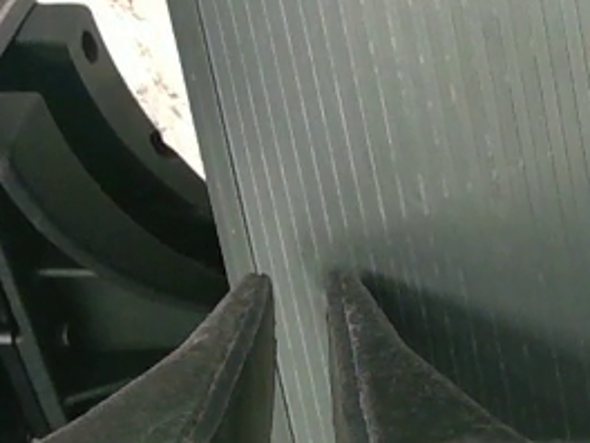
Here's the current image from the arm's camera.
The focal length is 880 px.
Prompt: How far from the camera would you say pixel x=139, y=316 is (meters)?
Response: Approximately 0.205 meters.

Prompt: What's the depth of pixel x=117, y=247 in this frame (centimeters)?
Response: About 19.4 centimeters from the camera.

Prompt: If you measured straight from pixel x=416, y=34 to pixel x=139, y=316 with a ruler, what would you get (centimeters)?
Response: Estimated: 11.3 centimeters.

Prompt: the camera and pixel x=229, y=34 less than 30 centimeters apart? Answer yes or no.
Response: yes

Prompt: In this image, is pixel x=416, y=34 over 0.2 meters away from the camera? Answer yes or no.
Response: no

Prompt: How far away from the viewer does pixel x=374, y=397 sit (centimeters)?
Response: It's about 9.0 centimeters away.

